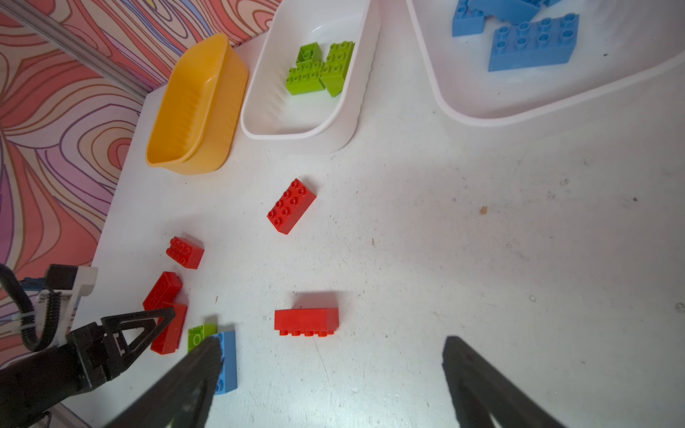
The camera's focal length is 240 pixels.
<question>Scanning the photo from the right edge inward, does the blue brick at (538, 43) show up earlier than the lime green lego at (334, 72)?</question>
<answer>Yes</answer>
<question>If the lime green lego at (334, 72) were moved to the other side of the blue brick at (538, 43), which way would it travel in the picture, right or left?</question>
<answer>Right</answer>
